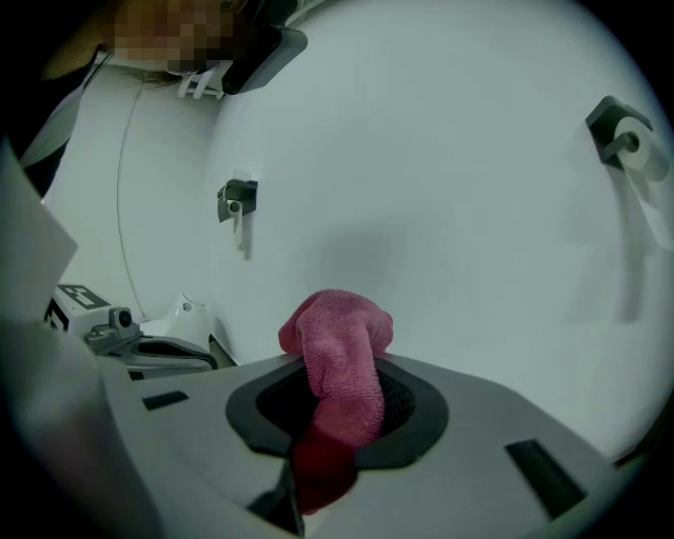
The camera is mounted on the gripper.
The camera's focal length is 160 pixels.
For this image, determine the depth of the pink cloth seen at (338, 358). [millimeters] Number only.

75

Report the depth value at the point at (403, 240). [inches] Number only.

10.8

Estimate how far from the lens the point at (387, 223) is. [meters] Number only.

0.287

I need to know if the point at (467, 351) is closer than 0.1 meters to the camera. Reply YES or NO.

NO.

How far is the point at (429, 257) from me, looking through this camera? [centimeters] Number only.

25.3

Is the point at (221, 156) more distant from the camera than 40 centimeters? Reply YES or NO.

YES.

